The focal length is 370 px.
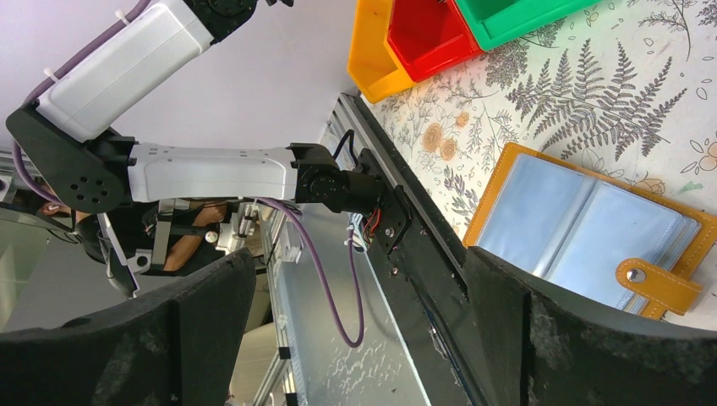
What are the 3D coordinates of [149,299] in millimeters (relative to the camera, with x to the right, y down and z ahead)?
(-53, 23, 90)

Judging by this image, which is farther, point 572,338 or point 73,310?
point 73,310

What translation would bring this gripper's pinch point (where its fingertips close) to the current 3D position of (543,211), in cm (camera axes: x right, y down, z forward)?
(15.0, -1.5, 15.0)

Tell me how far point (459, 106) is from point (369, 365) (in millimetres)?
382

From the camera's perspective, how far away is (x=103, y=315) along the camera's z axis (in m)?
0.081

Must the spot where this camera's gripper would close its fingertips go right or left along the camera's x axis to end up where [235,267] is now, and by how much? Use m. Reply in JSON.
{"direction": "left", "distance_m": 0.043}

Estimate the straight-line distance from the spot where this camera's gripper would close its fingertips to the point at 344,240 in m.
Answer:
0.519

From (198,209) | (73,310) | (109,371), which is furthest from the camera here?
(73,310)

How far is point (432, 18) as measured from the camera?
1.592ft

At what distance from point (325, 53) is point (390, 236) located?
0.412 meters

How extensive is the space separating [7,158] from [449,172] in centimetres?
79.2

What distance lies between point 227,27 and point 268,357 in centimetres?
137.5

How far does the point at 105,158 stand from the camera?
0.383 meters

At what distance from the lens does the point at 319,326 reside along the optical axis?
2.313 feet

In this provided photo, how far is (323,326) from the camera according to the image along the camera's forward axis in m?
0.689

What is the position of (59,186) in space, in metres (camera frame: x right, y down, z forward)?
(-0.309, -0.021, 0.370)

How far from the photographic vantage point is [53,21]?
56.6 cm

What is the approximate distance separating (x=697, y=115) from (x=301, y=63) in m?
0.629

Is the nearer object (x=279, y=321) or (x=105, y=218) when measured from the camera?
(x=105, y=218)

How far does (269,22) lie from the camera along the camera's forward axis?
25.75 inches

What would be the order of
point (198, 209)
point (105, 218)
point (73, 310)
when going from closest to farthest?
1. point (105, 218)
2. point (198, 209)
3. point (73, 310)

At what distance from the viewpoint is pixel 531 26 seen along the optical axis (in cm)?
33.1

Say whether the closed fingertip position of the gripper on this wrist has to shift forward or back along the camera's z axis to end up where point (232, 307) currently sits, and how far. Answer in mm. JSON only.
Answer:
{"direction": "back", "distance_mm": 28}

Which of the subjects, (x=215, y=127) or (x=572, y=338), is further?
(x=215, y=127)

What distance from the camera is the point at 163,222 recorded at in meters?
0.833

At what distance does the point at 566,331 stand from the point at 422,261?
39.2 centimetres

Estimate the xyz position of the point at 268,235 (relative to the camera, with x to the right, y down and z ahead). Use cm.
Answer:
(-29.2, 8.8, 114.4)
